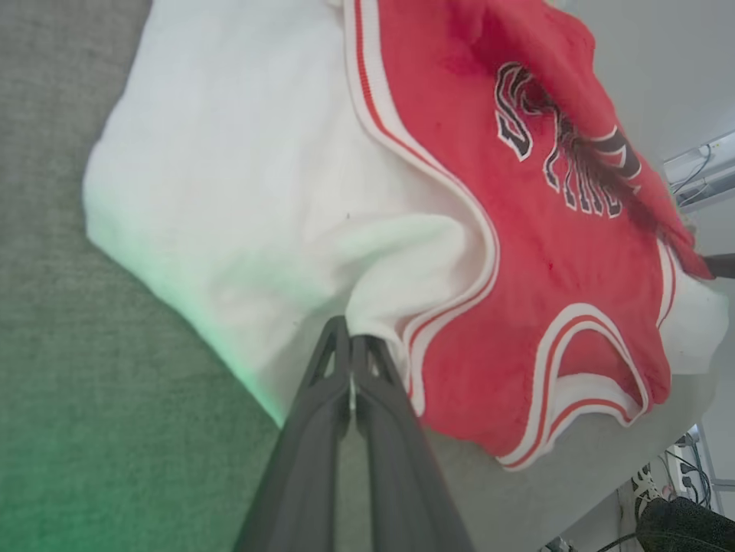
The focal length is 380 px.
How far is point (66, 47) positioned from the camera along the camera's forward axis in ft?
0.294

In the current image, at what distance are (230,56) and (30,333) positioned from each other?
0.294 ft

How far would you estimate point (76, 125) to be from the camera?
8.8 cm

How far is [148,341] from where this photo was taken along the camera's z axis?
0.093 metres

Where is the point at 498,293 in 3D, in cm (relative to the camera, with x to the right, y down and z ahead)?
(5.4, 0.7, 15.8)

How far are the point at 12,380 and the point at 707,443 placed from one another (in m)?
1.665

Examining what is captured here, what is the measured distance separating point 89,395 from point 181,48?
0.303ft

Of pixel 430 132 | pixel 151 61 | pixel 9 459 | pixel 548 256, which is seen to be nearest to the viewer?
pixel 9 459

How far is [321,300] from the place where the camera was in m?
0.105

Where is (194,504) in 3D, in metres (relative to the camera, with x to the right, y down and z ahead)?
(-0.044, 0.058, 0.095)

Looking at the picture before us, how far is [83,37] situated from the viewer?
9.2cm

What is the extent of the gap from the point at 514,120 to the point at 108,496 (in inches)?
8.59

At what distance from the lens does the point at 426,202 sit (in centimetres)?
14.0

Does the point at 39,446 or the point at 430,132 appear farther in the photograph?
the point at 430,132

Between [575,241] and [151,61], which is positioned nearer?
[151,61]

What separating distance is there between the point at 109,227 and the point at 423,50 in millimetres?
140

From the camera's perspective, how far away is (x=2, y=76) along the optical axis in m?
0.080

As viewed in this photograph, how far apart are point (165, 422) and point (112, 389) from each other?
15mm

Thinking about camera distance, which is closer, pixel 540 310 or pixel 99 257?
pixel 99 257

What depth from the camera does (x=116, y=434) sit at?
86 millimetres

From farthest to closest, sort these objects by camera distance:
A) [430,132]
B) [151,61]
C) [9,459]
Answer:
[430,132] > [151,61] > [9,459]

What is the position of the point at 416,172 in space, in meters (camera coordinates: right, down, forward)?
(0.018, -0.039, 0.140)

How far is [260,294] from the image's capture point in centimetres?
9.8
